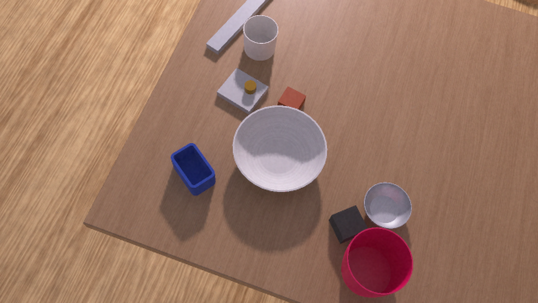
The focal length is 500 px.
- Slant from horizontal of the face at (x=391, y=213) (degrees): 0
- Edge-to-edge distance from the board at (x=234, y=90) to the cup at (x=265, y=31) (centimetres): 4
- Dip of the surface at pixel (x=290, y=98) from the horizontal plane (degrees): 0
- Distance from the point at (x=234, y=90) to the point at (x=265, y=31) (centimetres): 15
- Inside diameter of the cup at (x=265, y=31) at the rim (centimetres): 7
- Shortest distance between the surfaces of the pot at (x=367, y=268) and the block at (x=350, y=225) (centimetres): 1
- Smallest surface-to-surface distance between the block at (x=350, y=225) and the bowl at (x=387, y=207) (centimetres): 1
